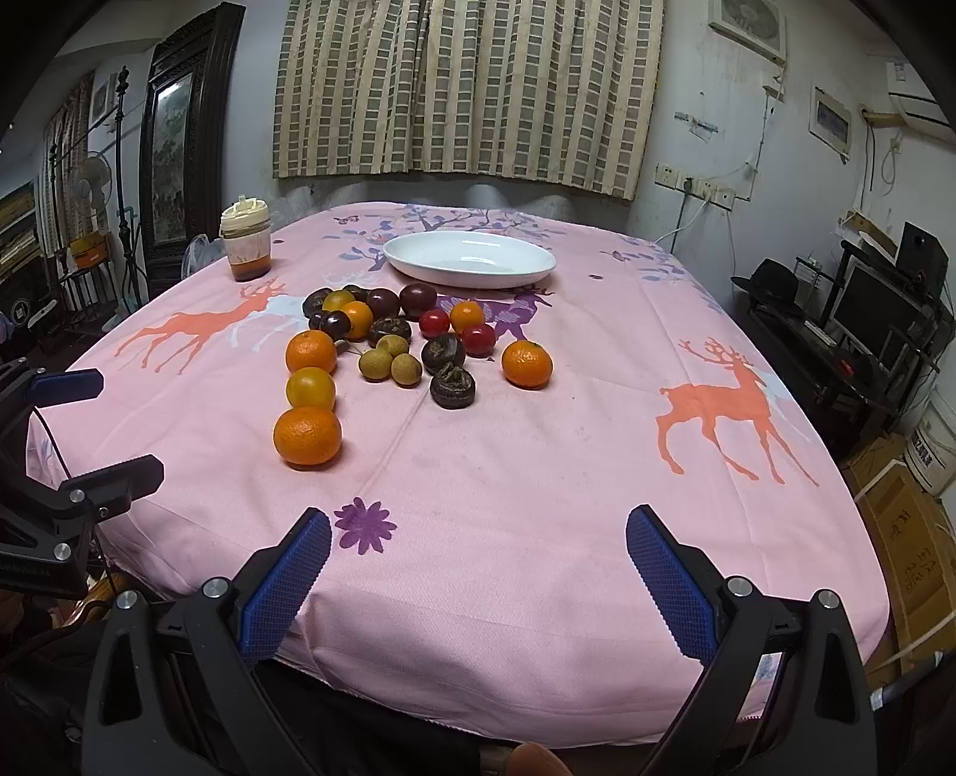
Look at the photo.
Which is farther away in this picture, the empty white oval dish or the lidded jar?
The empty white oval dish, I'd say.
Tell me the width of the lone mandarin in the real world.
Somewhere near 1.7 in.
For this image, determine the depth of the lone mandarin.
Looks like 11.5 in.
